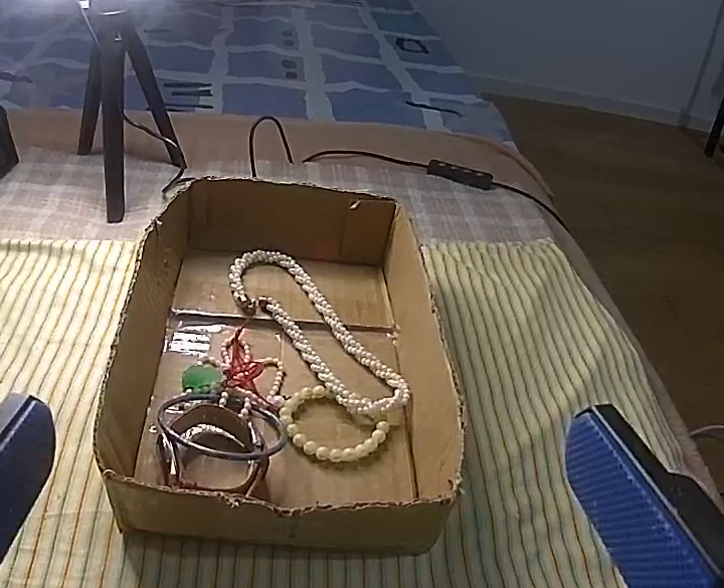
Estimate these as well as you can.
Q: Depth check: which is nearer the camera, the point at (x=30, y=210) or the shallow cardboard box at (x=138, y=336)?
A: The shallow cardboard box at (x=138, y=336)
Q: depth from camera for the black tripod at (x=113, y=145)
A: 49.1 cm
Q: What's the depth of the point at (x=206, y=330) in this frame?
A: 40.9 cm
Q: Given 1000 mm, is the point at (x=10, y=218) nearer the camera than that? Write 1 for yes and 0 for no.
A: 1
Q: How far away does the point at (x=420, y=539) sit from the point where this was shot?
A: 29.2 cm
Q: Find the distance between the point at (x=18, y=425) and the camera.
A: 9.2 cm
